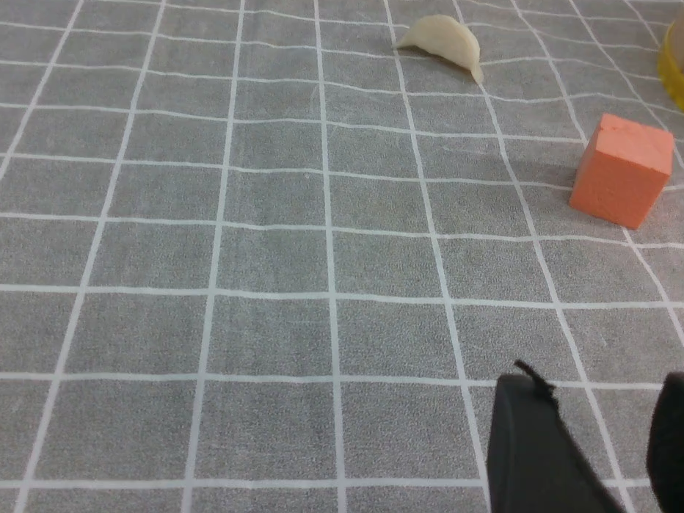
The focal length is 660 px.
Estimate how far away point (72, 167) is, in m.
0.31
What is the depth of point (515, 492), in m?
0.09
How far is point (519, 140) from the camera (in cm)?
37.0
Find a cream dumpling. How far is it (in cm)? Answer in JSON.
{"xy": [440, 45], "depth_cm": 41.6}
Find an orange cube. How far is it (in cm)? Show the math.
Location: (621, 170)
Edges: (608, 221), (640, 124)
Size in pixels = sqrt((640 - 608)**2 + (221 - 124)**2) = 102 px
Real size ~ 4.8 cm
Distance from the camera = focal length * real size / size in pixels = 660 * 4.8 / 102 = 31.1 cm
